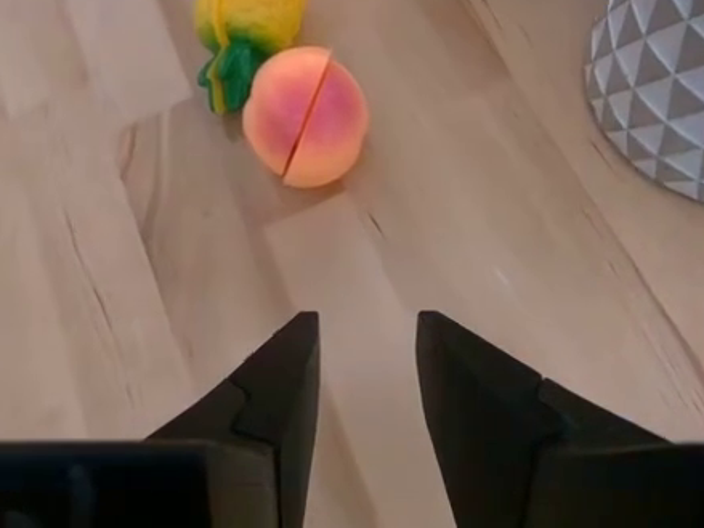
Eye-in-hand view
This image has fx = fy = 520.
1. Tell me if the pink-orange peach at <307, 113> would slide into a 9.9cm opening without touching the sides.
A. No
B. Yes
B
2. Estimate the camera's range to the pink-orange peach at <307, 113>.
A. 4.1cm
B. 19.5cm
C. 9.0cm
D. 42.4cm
B
